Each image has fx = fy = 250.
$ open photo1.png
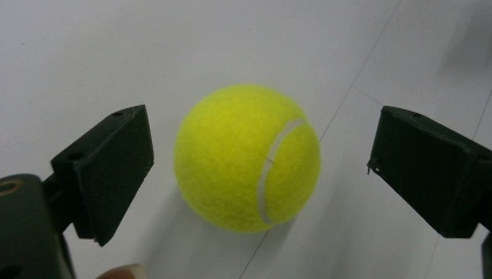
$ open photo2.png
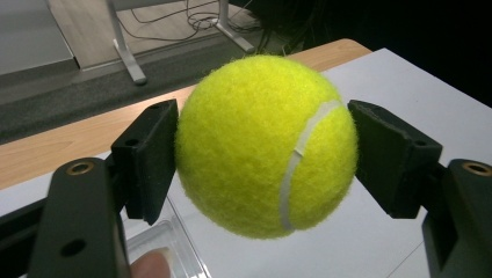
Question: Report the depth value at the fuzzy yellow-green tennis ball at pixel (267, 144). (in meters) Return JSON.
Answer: {"value_m": 0.077}

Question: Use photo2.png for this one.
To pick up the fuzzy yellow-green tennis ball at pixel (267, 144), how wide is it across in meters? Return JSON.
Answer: {"value_m": 0.067}

